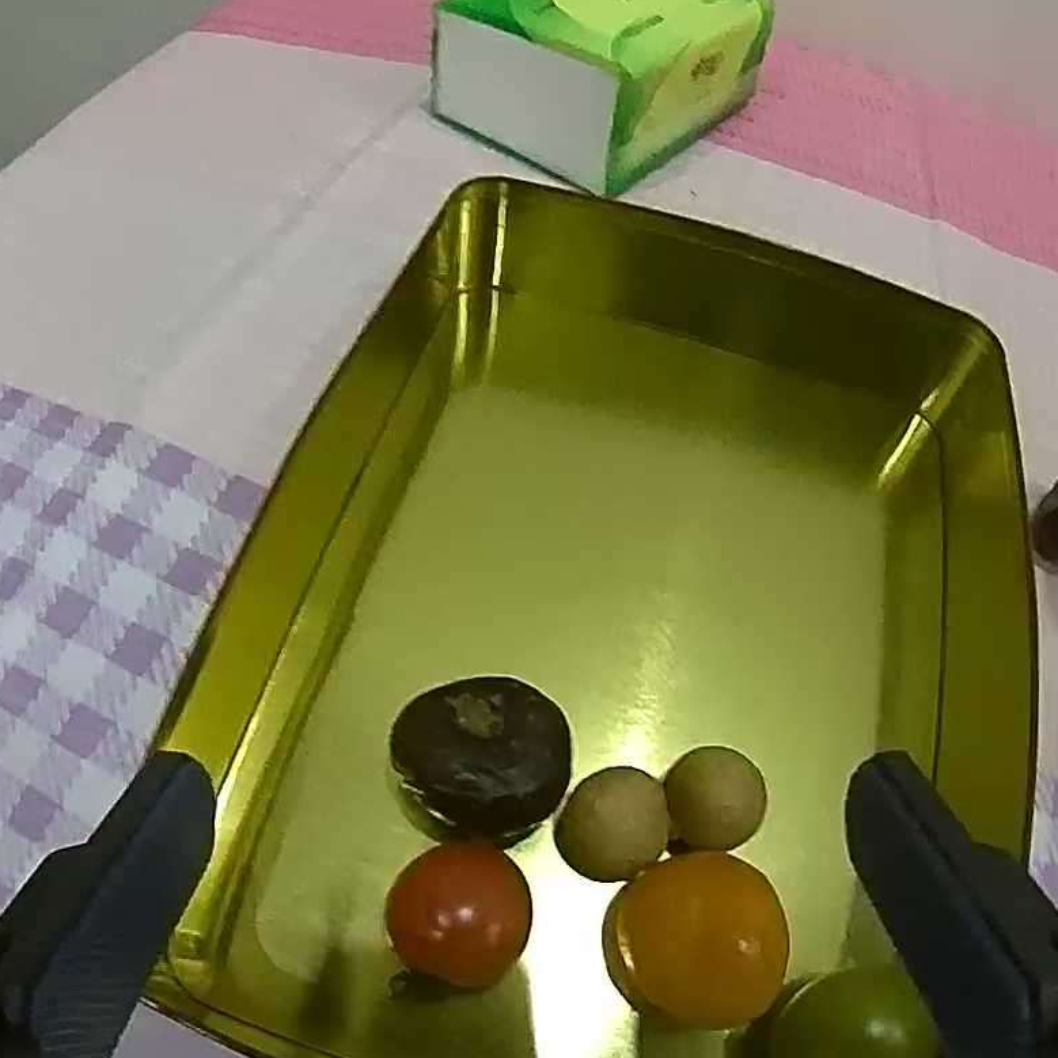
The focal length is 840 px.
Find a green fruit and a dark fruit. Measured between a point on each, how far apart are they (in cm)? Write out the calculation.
Green fruit: pixel (852, 1041), depth ≈ 13.6 cm
Dark fruit: pixel (481, 754), depth ≈ 16.9 cm
Difference in the image plane ≈ 9.3 cm
Depth difference = 16.9 − 13.6 = 3.3 cm
Distance = √(difference in the image plane² + depth difference²) = √(9.3² + 3.3²) = 9.9 cm
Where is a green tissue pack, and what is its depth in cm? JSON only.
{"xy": [606, 59], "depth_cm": 26.7}
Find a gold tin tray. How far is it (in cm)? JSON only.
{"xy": [672, 313], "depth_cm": 26.4}
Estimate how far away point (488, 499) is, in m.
0.234
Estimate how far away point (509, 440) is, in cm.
24.5
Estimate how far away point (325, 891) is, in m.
0.175
